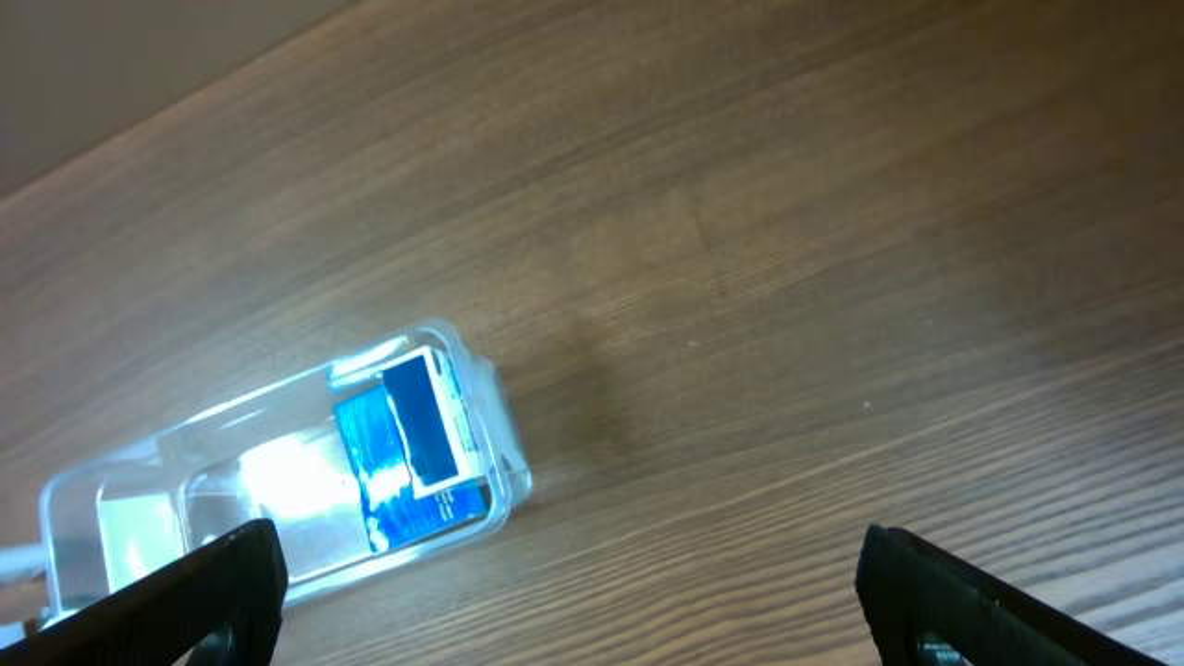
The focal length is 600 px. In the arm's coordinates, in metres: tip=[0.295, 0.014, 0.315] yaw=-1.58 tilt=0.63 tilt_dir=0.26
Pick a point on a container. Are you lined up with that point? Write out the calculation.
Container: at (298, 456)
Where the gripper would land, going straight down: (676, 463)
Gap right in the image ≈ -0.297 m
Gap up in the image ≈ -0.001 m
Image right, in the arm's axes = (cos(yaw), sin(yaw)) = (cos(-1.58), sin(-1.58)) = (-0.009, -1.000)
Image up, in the arm's axes = (-sin(yaw), cos(yaw)) = (1.000, -0.009)
Move = gap right · image right + gap up · image up = -0.297 · (-0.009, -1.000) + (-0.001) · (1.000, -0.009) = (0.002, 0.297) m
Target = tip + move = (0.295, 0.014) + (0.002, 0.297) = (0.297, 0.311) m
Length of the move = √(0.002² + 0.297²) = 0.297 m
Lined up (within 0.02 m)? 0.297 ≥ 0.02, so no
